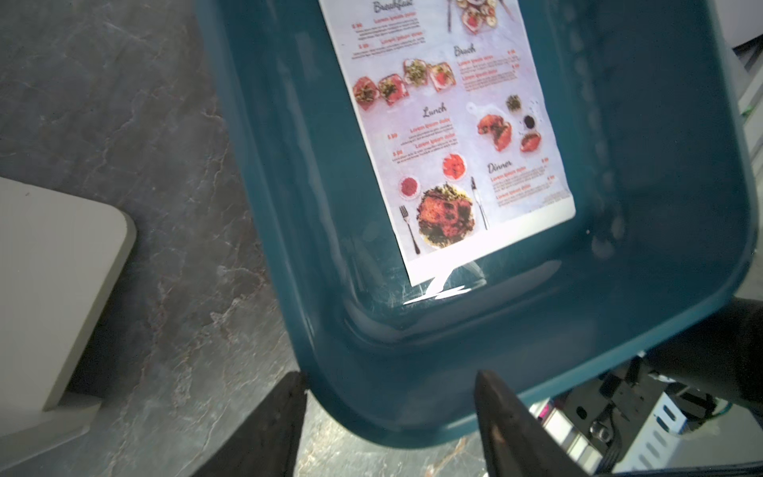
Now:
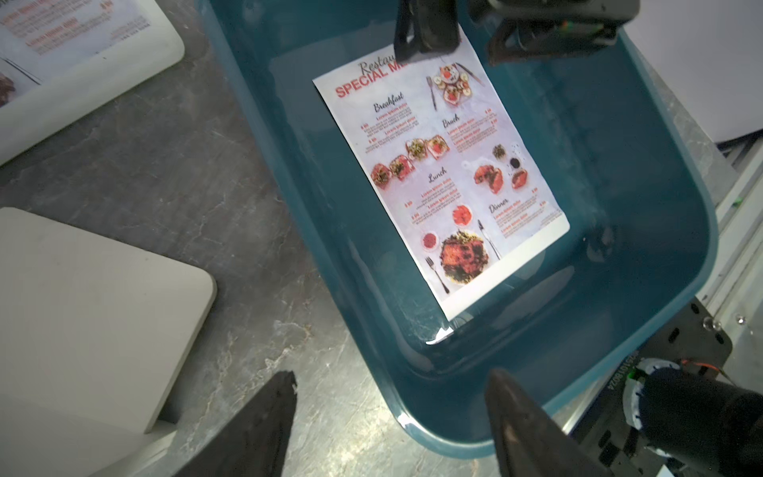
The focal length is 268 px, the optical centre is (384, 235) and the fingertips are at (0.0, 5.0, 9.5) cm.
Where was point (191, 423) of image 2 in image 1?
[123, 394]
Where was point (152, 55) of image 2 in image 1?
out of view
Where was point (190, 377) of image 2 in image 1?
[113, 340]
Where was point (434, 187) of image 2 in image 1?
[428, 124]
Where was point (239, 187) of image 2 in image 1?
[152, 99]
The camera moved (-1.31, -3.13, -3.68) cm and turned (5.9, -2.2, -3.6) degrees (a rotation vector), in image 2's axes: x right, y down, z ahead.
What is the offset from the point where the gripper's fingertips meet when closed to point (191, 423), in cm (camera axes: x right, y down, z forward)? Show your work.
Match in image 1: (123, 394)
Lens distortion: small
Without the rotation = (123, 394) rotated by (-5.9, 2.2, 3.6) degrees = (116, 409)
Parallax in x = 116 - 191 = -75 px
Pixels from centre = 116 - 384 = -268 px
Depth = (focal length * move right - pixels from centre * move ahead) / parallax = (268 * (-1.31) - (-268) * (-3.68)) / (-75) = (-351.08 - 986.24) / (-75) = -1337.32 / (-75) = 17.8 cm
Right of the camera ≈ -12.8 cm
Down from the camera ≈ 11.7 cm
Offset = (right, down, depth) - fingertips = (-12.8, 11.7, 17.8) - (0.0, 5.0, 9.5) = (-12.8, 6.7, 8.3) cm
Would closing now pinch that exact spot? no
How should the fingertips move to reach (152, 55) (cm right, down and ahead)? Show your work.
Match in image 1: out of view, so can't triangulate
Depth by eye ≈ 19.3 cm
Right of the camera ≈ -16.8 cm
Down from the camera ≈ -12.2 cm
Offset = (right, down, depth) - fingertips = (-16.8, -12.2, 19.3) - (0.0, 5.0, 9.5) = (-16.8, -17.2, 9.8) cm
Would closing now pinch that exact spot? no
